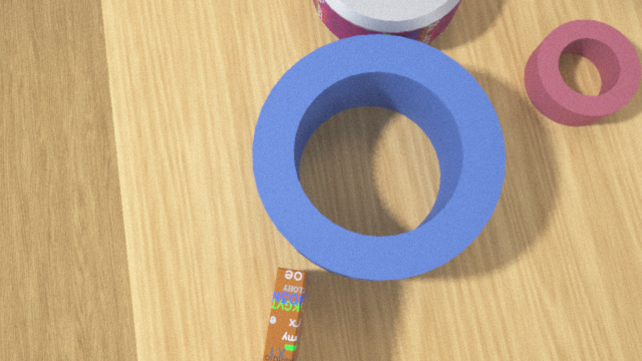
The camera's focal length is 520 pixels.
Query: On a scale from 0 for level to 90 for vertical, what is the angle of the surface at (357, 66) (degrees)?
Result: approx. 0°
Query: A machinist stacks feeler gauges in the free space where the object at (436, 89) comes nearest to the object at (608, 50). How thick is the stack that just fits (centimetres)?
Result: approx. 4 cm
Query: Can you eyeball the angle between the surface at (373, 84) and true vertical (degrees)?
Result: approx. 0°
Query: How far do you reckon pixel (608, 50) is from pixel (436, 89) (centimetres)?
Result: approx. 11 cm
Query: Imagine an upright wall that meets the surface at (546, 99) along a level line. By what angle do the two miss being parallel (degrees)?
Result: approx. 1°
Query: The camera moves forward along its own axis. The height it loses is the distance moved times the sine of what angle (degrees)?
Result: approx. 79°
